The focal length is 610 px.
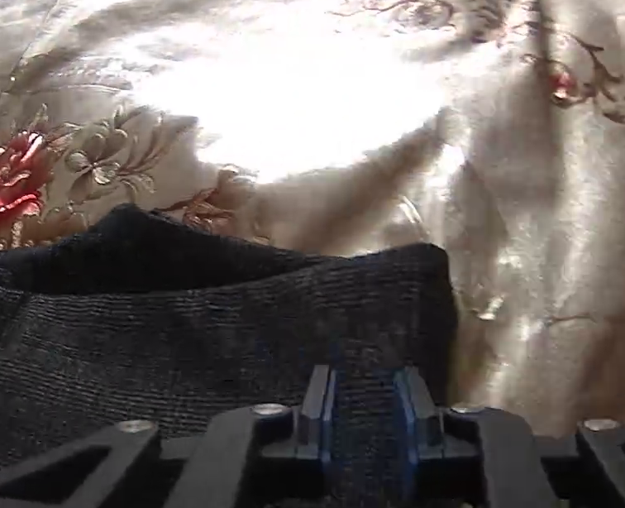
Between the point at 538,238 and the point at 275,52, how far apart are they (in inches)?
7.80

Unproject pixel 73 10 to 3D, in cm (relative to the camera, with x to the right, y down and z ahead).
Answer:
(-19.4, -19.1, 43.7)

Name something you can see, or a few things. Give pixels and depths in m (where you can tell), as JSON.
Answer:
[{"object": "shiny bedspread", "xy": [614, 94], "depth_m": 0.261}, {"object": "pants", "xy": [118, 334]}]

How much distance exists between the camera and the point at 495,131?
26.2 centimetres

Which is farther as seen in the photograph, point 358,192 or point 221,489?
point 358,192

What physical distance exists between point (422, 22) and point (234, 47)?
0.382 ft

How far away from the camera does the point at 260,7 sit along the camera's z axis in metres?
0.379

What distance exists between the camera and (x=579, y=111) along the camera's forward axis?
0.261 m

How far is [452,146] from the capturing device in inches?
10.34

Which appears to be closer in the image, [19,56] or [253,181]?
[253,181]

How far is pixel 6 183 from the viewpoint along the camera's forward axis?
355mm

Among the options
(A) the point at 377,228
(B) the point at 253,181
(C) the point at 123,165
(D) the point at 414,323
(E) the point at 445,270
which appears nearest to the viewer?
(D) the point at 414,323

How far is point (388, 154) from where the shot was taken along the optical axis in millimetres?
272

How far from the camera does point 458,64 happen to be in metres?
0.300

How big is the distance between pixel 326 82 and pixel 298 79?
0.057 feet

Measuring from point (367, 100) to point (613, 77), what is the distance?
0.125 meters

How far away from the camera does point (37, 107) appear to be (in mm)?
383

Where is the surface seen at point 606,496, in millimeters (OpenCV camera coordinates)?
(37, 31, 67)
